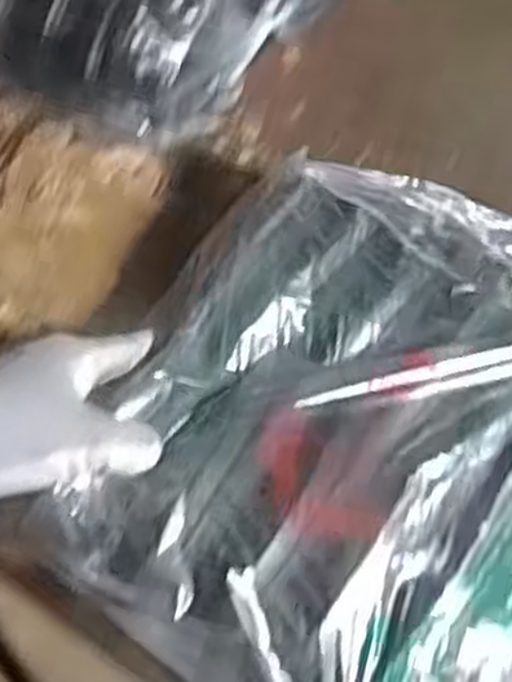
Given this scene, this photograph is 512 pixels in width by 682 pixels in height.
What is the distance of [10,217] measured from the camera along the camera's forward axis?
2.090 ft

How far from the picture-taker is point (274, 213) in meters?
0.55

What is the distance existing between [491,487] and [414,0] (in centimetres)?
47.1

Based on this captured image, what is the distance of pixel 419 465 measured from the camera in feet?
1.51

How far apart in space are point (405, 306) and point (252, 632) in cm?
19.3

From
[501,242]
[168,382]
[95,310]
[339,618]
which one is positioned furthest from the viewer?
[95,310]

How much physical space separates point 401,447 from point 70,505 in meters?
0.15

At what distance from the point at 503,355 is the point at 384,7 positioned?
41.2 centimetres

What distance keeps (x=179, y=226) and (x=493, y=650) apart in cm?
33.6

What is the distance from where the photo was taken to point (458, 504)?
17.98 inches

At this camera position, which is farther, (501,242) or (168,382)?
(501,242)

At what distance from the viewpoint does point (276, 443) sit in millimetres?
467

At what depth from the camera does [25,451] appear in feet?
1.32

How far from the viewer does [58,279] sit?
2.014ft

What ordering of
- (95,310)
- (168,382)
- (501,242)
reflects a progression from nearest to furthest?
1. (168,382)
2. (501,242)
3. (95,310)

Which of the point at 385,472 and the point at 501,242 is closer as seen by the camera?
the point at 385,472

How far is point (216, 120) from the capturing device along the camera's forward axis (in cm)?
71.4

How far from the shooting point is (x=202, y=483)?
455 mm

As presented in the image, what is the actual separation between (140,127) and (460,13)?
0.28 metres

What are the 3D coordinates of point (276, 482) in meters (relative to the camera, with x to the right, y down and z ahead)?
(0.009, 0.065, 0.456)

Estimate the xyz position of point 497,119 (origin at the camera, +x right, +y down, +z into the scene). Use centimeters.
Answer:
(17.6, -16.3, 76.9)

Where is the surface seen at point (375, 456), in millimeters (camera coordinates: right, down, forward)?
(54, 54, 462)
